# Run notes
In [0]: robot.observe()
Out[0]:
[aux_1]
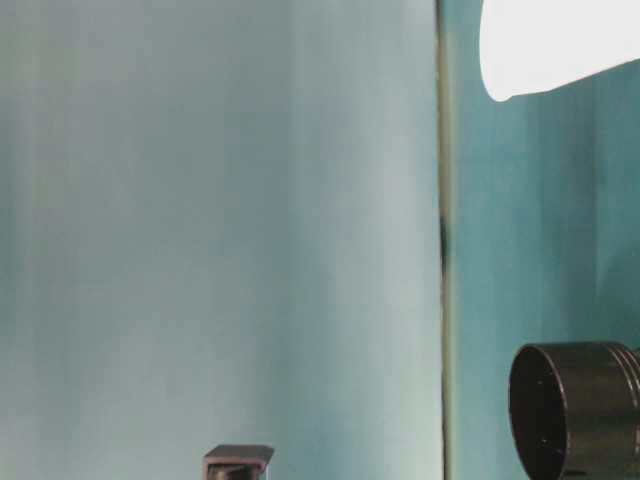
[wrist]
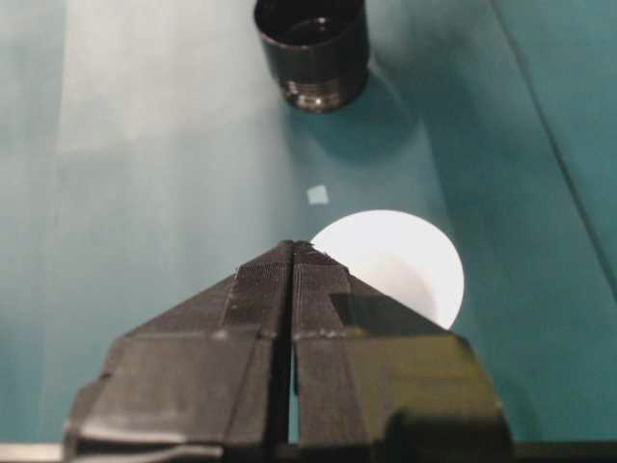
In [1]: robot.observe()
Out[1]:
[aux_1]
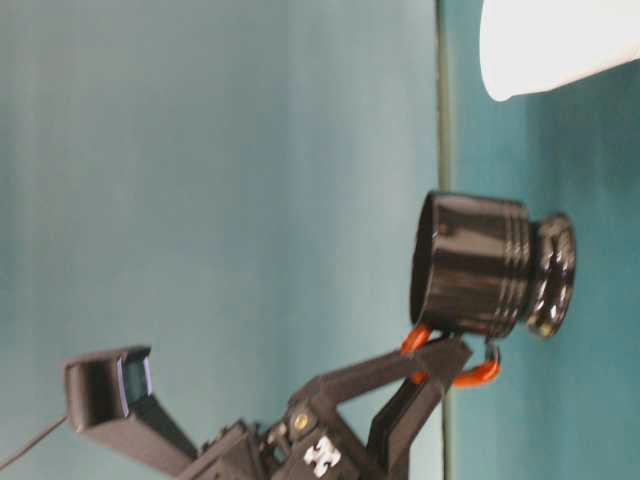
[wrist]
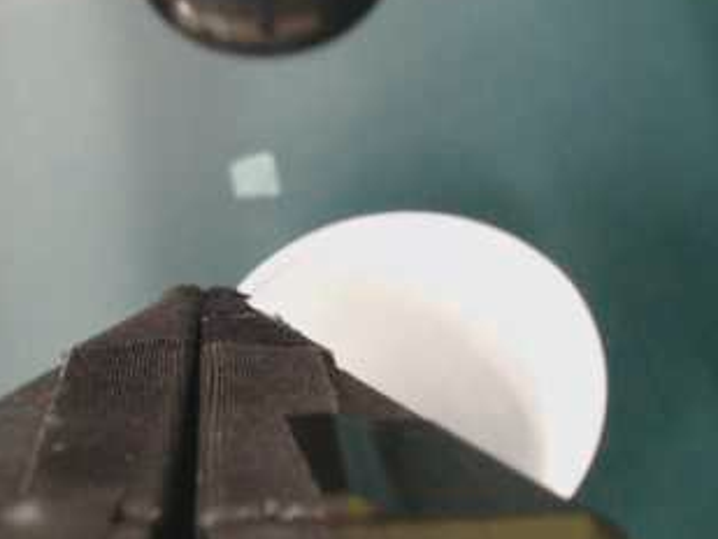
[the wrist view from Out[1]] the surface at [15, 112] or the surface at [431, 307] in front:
the surface at [431, 307]
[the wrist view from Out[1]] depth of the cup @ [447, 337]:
317 mm
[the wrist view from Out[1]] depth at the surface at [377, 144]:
395 mm
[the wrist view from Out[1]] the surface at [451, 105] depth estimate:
399 mm
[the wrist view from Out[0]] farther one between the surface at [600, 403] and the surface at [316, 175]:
the surface at [316, 175]
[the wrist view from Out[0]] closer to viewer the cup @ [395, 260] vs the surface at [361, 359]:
the surface at [361, 359]
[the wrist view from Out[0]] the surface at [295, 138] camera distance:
418 mm
